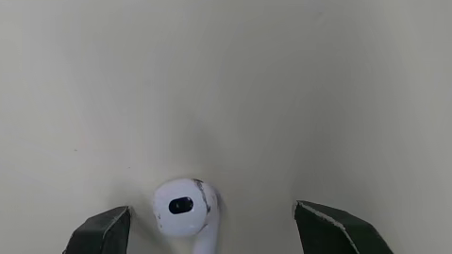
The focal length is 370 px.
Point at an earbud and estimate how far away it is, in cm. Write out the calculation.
Position in the image: (186, 202)
Edges: (161, 231), (217, 231)
Size in the image = 217 - 161 = 56 px
Physical size: about 1.6 cm
Distance = focal length * physical size / size in the image = 370 * 1.6 / 56 = 10.6 cm
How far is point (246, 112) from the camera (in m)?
0.102
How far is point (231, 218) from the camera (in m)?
0.109
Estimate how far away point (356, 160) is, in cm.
10.6
